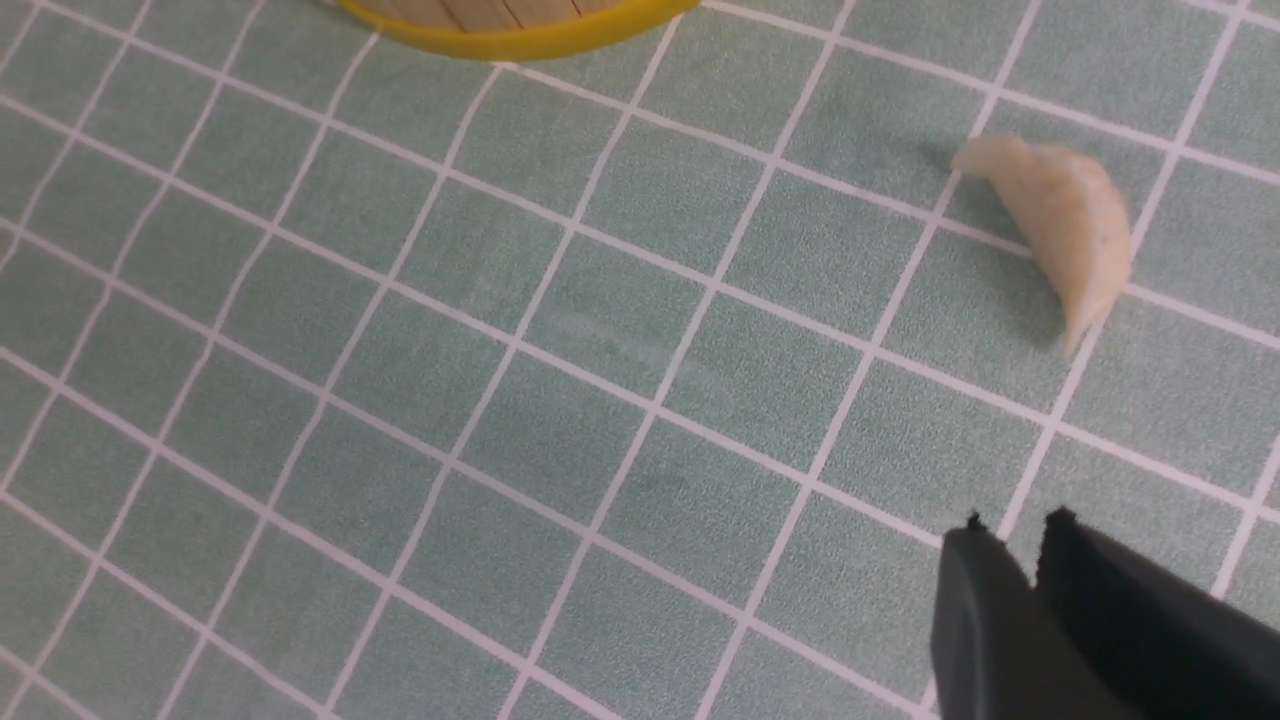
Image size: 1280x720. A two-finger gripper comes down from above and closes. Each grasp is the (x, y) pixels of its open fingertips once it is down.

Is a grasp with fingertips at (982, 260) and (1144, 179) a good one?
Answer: Yes

